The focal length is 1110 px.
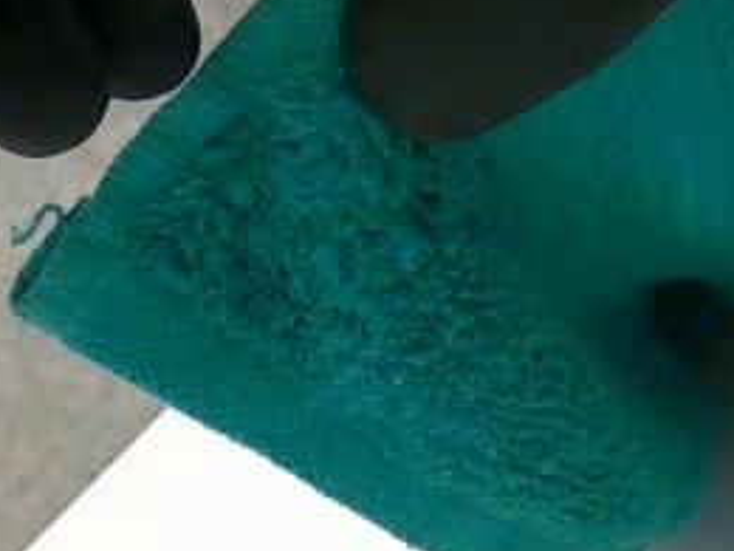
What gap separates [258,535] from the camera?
512mm

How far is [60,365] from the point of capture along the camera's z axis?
660 millimetres

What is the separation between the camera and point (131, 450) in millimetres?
677

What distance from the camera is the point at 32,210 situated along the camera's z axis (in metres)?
0.641

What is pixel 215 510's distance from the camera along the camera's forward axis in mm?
550

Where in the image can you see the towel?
(441, 300)
